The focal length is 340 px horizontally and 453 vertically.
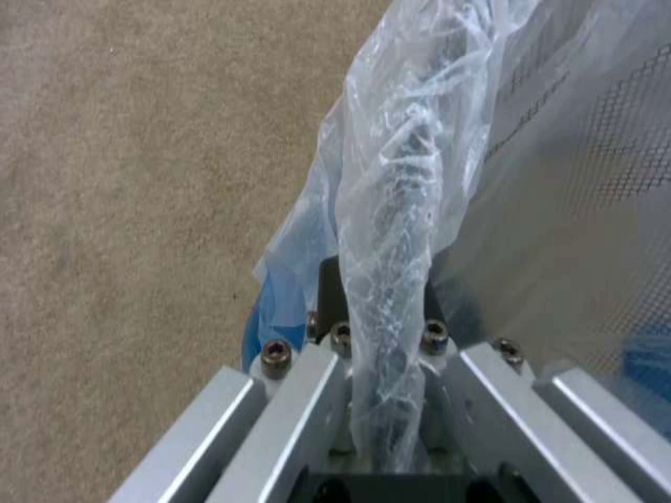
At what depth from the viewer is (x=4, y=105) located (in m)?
0.388

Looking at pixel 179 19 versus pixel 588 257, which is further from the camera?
pixel 179 19

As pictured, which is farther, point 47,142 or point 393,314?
point 47,142

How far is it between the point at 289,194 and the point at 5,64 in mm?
361

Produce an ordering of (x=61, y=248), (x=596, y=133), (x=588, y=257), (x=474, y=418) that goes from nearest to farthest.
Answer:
(x=474, y=418), (x=596, y=133), (x=588, y=257), (x=61, y=248)

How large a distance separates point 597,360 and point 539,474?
0.189 m

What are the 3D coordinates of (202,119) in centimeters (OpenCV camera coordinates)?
(-17.0, -12.8, 42.8)

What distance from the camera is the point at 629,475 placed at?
0.064 metres

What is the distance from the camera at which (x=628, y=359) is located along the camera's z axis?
198 mm

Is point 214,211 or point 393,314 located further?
point 214,211

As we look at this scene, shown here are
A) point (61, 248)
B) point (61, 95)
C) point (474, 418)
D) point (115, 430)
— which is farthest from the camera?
point (61, 95)

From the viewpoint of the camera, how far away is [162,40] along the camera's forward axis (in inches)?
17.84

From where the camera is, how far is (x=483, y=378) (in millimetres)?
80

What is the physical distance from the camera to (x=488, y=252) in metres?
0.225

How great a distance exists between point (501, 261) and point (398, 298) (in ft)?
0.522

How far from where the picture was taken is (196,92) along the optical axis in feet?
1.438

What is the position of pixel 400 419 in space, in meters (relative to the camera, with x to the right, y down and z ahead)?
(0.018, 0.035, 0.096)

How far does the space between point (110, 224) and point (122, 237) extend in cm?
1.8

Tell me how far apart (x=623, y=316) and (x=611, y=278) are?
18 mm

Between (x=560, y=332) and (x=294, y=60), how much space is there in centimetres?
41.8

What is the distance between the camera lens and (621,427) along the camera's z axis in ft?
0.225

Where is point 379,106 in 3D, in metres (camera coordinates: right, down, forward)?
(0.013, -0.033, 0.102)

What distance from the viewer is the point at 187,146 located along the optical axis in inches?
16.29
